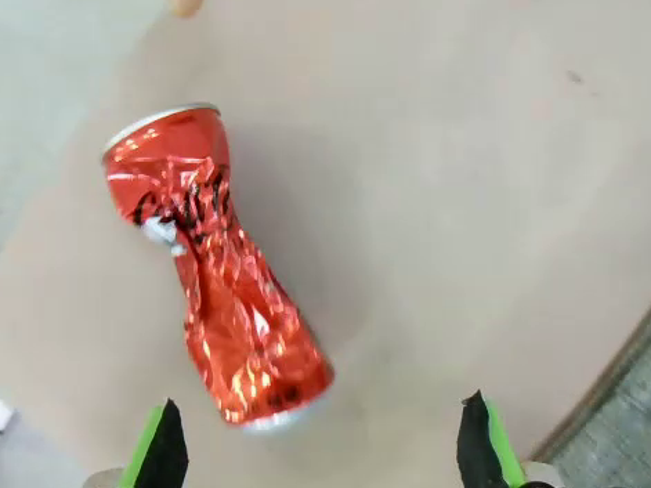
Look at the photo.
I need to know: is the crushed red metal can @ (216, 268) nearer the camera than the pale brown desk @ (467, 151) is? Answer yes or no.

yes

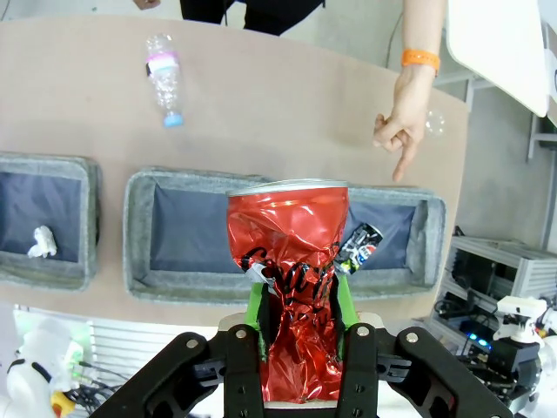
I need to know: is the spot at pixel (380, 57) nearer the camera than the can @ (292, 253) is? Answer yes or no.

no

